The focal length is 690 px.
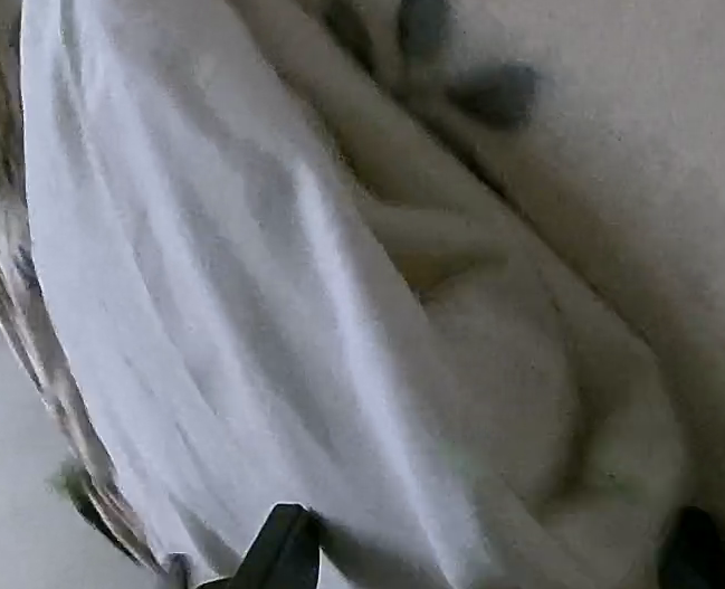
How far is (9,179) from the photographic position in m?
0.45

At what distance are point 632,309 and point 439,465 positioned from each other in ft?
0.13

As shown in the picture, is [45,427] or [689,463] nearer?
[689,463]

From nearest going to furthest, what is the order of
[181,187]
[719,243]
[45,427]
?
[719,243] → [181,187] → [45,427]

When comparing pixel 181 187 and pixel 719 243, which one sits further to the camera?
pixel 181 187

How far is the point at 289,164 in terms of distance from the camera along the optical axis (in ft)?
0.32

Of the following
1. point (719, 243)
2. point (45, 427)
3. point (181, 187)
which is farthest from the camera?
point (45, 427)

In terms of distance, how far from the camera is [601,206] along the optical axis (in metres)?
0.10

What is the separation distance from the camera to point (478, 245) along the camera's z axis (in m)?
0.10

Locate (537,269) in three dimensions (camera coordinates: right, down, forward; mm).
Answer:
(27, -4, 103)

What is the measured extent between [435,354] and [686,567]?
55 millimetres

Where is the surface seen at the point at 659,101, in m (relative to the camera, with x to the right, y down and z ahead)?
(0.038, -0.026, 0.080)

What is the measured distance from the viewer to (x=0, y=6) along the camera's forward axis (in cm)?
33.9

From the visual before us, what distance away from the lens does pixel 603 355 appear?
0.10 meters

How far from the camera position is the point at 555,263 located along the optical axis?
0.10 m

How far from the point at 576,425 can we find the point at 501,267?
0.03 metres

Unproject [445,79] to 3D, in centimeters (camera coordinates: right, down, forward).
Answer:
(1.3, -3.6, 10.9)

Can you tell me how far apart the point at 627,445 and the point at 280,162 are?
0.07 metres

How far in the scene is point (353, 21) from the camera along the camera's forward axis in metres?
0.12

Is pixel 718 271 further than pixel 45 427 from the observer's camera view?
No

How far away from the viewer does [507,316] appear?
3.82 inches

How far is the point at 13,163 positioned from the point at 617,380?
17.63 inches
